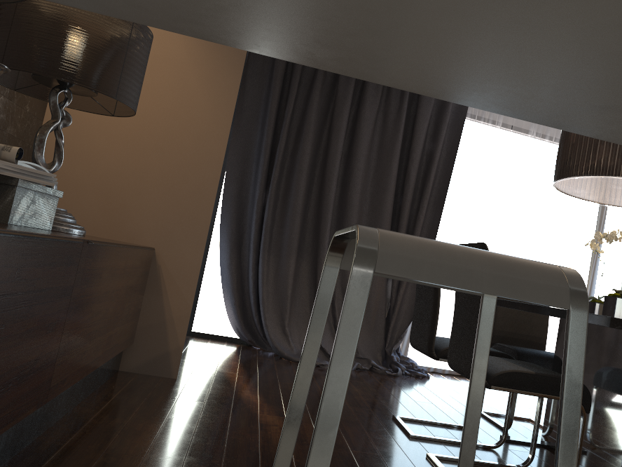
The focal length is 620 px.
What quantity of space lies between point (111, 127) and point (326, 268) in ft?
8.97

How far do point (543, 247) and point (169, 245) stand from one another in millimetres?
3871

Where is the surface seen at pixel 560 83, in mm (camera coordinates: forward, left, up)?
(610, -257, 155)

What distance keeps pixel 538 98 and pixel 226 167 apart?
15.3ft

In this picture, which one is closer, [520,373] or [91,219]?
[520,373]

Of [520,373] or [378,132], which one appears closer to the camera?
[520,373]

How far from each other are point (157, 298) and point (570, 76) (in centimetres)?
319

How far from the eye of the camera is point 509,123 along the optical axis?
5.86 m

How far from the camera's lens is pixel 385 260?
2.69 feet

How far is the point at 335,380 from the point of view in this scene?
2.61 ft

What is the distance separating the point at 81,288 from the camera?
7.25 feet

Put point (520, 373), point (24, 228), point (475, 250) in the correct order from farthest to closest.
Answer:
point (520, 373), point (24, 228), point (475, 250)

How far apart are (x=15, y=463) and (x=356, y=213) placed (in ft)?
12.2

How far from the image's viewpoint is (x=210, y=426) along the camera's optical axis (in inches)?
106

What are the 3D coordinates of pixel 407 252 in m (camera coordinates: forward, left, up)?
(0.83, -0.13, -0.03)

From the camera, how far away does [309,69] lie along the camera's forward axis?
17.6 feet

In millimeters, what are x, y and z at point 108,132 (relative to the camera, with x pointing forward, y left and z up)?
(3552, 1110, 561)

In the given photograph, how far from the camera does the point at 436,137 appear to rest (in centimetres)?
552

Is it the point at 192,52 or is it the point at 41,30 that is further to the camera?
the point at 192,52

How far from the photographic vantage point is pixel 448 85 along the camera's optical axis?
69 cm

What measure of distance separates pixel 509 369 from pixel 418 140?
11.0ft

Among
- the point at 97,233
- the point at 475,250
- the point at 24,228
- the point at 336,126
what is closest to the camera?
the point at 475,250

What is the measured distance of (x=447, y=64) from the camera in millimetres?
630
